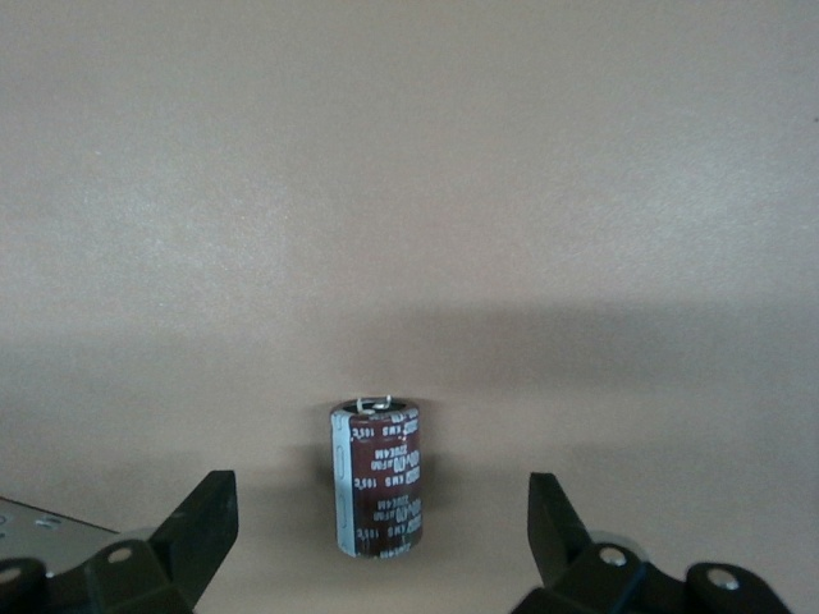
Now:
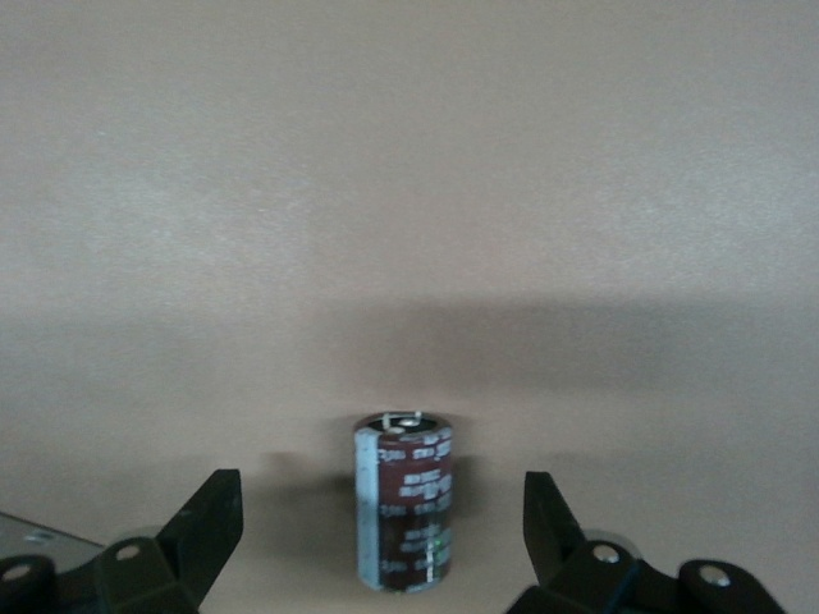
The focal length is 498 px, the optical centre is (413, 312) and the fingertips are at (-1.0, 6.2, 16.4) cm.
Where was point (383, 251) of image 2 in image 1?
[355, 252]
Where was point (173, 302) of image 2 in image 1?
[166, 303]
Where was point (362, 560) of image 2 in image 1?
[340, 530]
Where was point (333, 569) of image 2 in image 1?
[315, 540]
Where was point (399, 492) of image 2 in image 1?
[371, 466]
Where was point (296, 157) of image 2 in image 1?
[273, 169]
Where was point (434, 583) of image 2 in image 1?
[407, 549]
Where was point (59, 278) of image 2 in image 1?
[62, 284]
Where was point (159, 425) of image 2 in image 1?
[155, 416]
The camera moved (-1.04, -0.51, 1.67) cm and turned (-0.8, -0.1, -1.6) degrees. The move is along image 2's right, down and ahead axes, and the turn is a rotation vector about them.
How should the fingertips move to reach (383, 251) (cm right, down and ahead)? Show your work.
In image 1: (355, 252)
Lens distortion: small
Without the rotation = (355, 252) rotated by (0.8, 0.1, 1.6) degrees = (358, 243)
Disparity in x = 358 − 383 = -25 px
Pixels from centre = 358 − 413 = -55 px
Depth = (focal length × move right − pixels from centre × move ahead) ÷ disparity = (498 × (-1.04) − (-55) × 1.67) ÷ (-25) = (-517.92 − (-91.85)) ÷ (-25) = -426.07 ÷ (-25) = 17.0 cm
Right of the camera = (x − centre x) × depth ÷ focal length = (383 − 413) × 17.0 ÷ 498 = -1.0 cm
Down from the camera = (y − centre y) × depth ÷ focal length = (251 − 312) × 17.0 ÷ 498 = -2.1 cm
Offset = (right, down, depth) − fingertips = (-1.0, -2.1, 17.0) − (-1.0, 6.2, 16.4) = (0.0, -8.3, 0.6) cm
Between the fingers? no
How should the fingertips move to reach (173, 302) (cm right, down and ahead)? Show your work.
In image 1: (166, 303)
Lens distortion: small
Without the rotation = (166, 303) rotated by (0.8, 0.1, 1.6) degrees = (167, 289)
Disparity in y = 289 − 302 = -13 px
Pixels from centre = 289 − 312 = -23 px
Depth = (focal length × move down − pixels from centre × move ahead) ÷ disparity = (498 × (-0.51) − (-23) × 1.67) ÷ (-13) = (-253.98 − (-38.41)) ÷ (-13) = -215.57 ÷ (-13) = 16.6 cm
Right of the camera = (x − centre x) × depth ÷ focal length = (173 − 413) × 16.6 ÷ 498 = -8.0 cm
Down from the camera = (y − centre y) × depth ÷ focal length = (302 − 312) × 16.6 ÷ 498 = -0.3 cm
Offset = (right, down, depth) − fingertips = (-8.0, -0.3, 16.6) − (-1.0, 6.2, 16.4) = (-7.0, -6.5, 0.2) cm
Between the fingers? no
